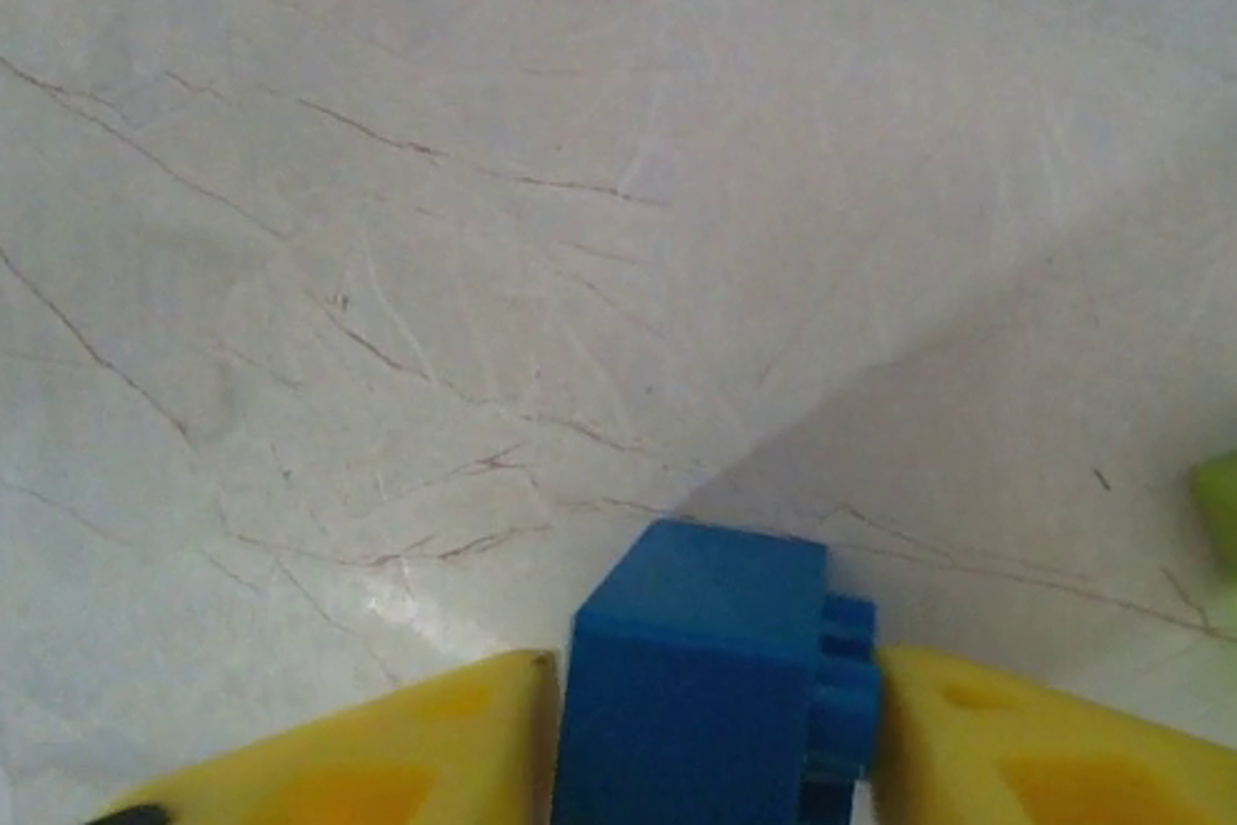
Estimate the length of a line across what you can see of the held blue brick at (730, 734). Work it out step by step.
Physical span ≈ 2.4 cm
Edges: (564, 716), (872, 750)
Apparent span = √((872 - 564)² + (750 - 716)²) = 310 px
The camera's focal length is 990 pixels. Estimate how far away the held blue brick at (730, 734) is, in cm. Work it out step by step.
Depth = focal length × physical span / apparent span = 990 × 2.4 / 310 = 7.7 cm
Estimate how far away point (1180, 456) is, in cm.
9.7
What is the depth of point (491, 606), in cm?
11.0
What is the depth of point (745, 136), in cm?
10.2
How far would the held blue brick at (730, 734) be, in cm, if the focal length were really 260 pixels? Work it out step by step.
Depth = focal length × physical span / apparent span = 260 × 2.4 / 310 = 2.0 cm
